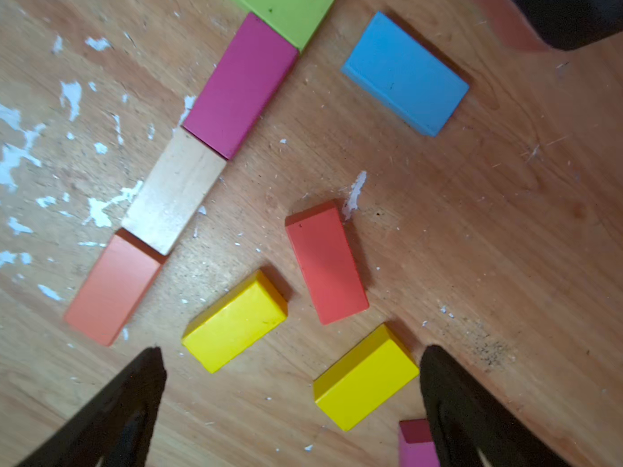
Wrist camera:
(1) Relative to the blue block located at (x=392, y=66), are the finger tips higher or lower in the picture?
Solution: The finger tips are lower in the picture.
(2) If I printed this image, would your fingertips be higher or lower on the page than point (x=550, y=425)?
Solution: In the image, the fingertips appear higher than point (x=550, y=425).
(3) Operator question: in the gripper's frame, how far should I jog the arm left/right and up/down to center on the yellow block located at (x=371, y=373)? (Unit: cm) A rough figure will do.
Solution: It's 5 cm to the right and 8 cm down in the gripper's frame.
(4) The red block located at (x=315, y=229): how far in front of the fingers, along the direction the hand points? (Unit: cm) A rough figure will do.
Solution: That'd be 8 cm.
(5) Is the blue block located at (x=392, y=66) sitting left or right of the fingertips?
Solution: The answer is right.
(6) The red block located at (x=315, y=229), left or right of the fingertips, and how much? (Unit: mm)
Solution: It's 11 mm to the right.
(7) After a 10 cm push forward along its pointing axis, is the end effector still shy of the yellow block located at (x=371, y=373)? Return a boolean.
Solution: False
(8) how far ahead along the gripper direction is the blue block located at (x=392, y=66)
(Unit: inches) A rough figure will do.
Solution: Approximately 4 in.
